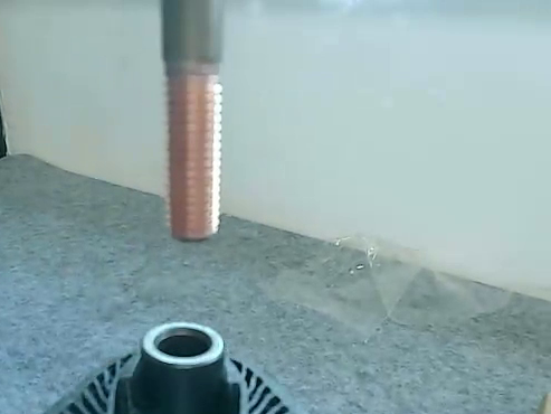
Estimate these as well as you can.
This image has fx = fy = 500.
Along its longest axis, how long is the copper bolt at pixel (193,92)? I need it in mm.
28
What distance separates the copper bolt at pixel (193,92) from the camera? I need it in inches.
3.2
